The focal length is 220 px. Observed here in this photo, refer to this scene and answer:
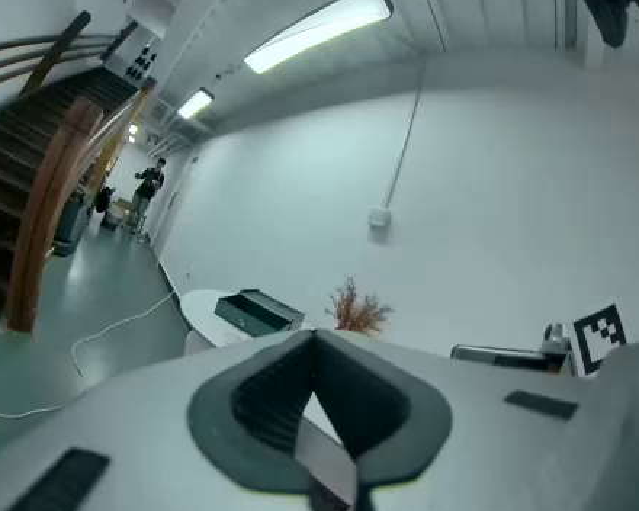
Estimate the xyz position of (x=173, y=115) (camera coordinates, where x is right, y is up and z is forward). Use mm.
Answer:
(-2490, 2323, 2811)

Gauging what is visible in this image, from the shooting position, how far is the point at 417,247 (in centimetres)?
87.2

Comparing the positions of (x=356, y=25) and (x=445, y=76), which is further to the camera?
(x=445, y=76)

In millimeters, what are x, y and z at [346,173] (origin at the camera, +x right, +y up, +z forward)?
(156, 465, 1184)

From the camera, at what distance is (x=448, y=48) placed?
936mm

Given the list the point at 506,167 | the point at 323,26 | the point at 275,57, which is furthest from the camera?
the point at 275,57

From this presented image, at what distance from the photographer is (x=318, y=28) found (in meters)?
0.832

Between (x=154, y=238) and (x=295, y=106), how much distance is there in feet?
10.871

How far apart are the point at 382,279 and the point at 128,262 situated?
3035 millimetres

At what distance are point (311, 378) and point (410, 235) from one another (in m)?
0.894

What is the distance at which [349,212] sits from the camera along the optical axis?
1.110 metres

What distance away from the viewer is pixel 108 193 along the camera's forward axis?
2.705 metres

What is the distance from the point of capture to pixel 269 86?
1.931m

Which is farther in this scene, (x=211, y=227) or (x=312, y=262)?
(x=211, y=227)

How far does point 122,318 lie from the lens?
1349mm

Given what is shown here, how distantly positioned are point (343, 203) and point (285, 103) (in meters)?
1.539

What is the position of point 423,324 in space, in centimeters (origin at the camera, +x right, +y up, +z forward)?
(39.0, -26.7, 78.6)

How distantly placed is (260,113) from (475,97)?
7.134ft

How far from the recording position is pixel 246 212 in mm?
1682

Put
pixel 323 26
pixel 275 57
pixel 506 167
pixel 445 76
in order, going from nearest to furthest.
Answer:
pixel 506 167 → pixel 323 26 → pixel 445 76 → pixel 275 57

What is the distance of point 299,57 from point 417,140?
4.506ft

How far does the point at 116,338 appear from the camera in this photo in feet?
3.701
